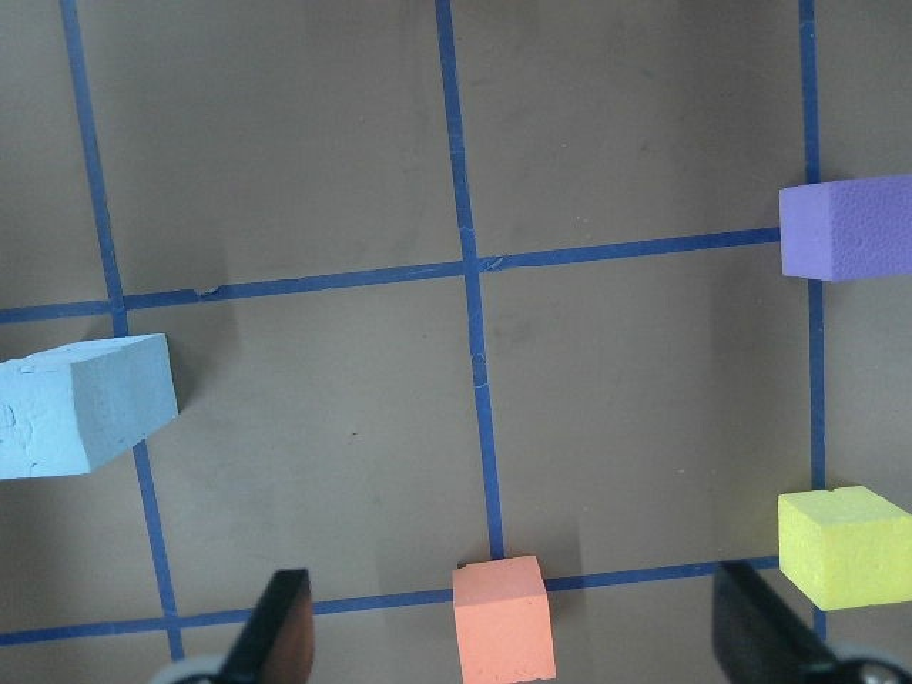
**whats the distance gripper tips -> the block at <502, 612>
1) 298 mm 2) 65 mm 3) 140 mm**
1) 298 mm

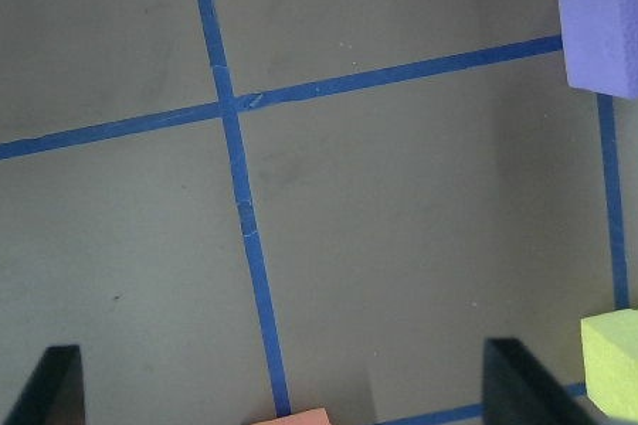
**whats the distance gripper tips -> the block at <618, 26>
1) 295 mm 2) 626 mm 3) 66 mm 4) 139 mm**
1) 295 mm

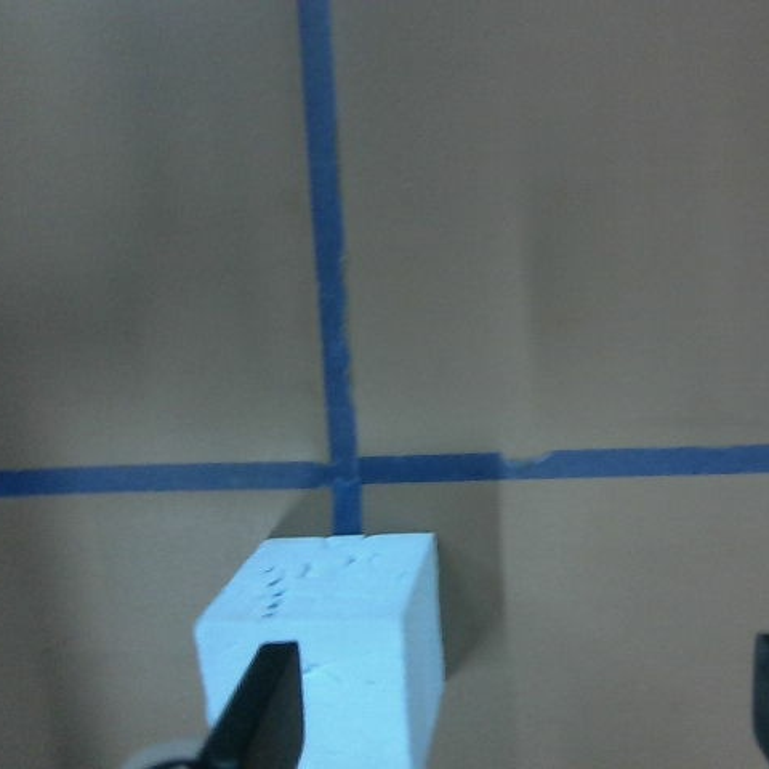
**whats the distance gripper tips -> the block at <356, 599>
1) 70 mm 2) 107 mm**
1) 70 mm

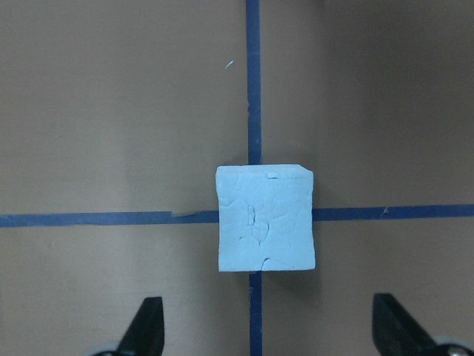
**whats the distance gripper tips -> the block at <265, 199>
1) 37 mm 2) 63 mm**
2) 63 mm

